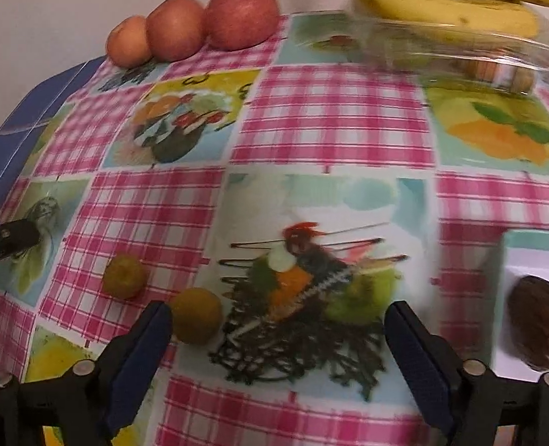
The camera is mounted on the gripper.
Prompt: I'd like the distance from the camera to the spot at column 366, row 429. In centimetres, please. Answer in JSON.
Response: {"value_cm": 10.5}

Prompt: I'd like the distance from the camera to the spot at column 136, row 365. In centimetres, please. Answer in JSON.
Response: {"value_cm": 7.8}

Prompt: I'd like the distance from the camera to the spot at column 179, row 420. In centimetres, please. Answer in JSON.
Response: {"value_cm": 12.1}

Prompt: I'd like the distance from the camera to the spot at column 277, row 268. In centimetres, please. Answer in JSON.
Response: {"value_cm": 15.2}

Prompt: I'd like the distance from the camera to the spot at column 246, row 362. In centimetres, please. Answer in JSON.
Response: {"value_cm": 13.2}

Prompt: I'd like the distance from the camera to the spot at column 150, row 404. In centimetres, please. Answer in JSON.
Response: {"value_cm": 12.7}

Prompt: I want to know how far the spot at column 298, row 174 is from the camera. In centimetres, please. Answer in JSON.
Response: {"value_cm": 17.5}

